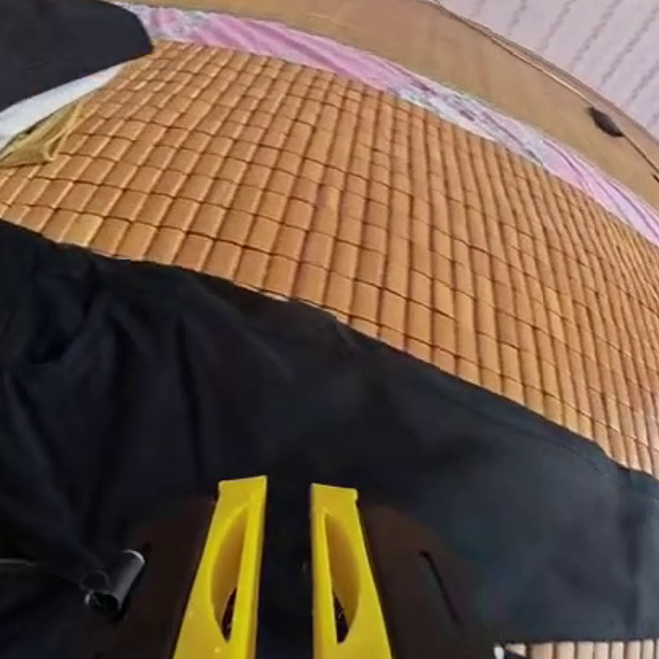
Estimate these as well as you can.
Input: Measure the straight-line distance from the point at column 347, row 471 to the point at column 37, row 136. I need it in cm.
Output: 47 centimetres
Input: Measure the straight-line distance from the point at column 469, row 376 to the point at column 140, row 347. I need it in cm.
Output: 28 centimetres
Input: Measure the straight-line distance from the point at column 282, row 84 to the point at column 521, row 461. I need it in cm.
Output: 60 centimetres
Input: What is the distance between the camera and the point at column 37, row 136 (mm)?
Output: 426 millimetres
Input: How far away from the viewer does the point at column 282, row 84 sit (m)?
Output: 0.65 metres
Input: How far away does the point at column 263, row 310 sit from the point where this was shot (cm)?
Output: 35 centimetres
